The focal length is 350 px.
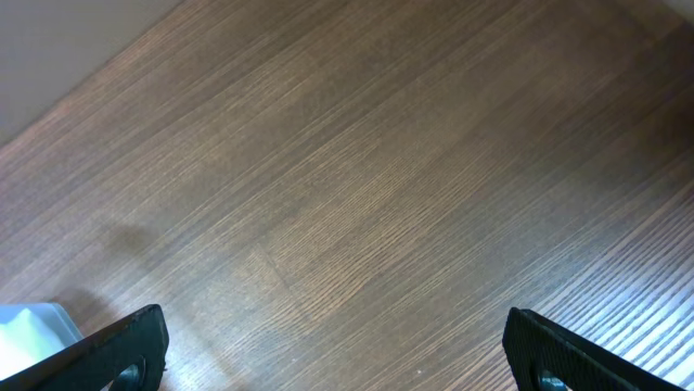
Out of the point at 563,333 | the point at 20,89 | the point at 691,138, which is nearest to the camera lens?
the point at 563,333

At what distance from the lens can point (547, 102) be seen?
361 millimetres

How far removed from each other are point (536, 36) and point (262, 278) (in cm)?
38.5

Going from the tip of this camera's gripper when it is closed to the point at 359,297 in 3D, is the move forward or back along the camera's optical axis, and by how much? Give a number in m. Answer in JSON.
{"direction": "forward", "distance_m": 0.251}

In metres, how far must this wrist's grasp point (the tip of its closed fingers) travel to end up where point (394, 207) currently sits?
0.27

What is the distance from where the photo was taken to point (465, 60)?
1.234ft

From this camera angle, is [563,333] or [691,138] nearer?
[563,333]

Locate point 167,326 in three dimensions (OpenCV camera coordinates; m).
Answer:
(-0.180, 0.135, 0.357)

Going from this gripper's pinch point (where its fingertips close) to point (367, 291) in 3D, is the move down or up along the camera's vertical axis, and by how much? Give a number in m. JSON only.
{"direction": "down", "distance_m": 0.061}

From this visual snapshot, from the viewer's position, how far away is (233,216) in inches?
14.58

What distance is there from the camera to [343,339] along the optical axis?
34.1 cm

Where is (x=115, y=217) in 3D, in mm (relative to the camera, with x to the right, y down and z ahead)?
(-249, 26, 382)

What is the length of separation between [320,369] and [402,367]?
79 mm

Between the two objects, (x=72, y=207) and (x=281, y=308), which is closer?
(x=281, y=308)

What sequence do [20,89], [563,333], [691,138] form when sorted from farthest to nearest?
[20,89], [691,138], [563,333]

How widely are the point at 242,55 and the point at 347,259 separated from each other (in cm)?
25.7

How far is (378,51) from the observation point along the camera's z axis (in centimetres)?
38.6

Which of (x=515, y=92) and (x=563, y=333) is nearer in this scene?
(x=563, y=333)

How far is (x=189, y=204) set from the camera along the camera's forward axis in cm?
37.7

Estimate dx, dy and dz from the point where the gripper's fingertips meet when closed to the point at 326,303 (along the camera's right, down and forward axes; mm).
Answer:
(-16, 73, 253)

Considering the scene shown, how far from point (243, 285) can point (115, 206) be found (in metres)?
0.17

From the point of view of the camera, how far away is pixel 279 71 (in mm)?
393

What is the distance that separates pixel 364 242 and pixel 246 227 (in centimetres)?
12.4

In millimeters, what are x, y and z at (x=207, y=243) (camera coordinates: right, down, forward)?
(-143, 52, 368)

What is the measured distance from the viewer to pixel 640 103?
1.156 ft

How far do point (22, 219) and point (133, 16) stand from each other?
10.24 inches

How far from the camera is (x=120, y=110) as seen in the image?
0.40m
